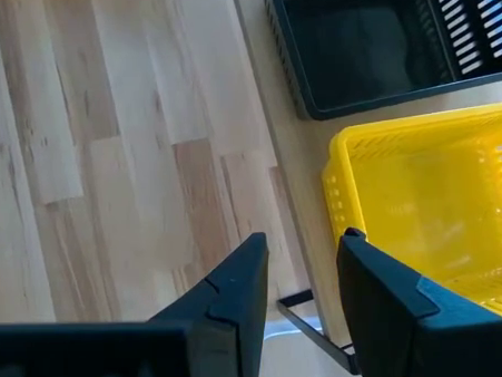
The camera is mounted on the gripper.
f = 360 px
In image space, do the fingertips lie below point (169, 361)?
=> no
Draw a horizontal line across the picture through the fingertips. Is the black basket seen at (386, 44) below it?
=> no
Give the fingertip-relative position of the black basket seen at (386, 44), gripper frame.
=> 7.3 centimetres to the right, 6.0 centimetres up, 18.5 centimetres forward
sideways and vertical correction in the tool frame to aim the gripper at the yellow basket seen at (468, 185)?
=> 12.4 centimetres to the right, 3.1 centimetres down
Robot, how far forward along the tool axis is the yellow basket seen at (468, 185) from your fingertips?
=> roughly 13.6 centimetres
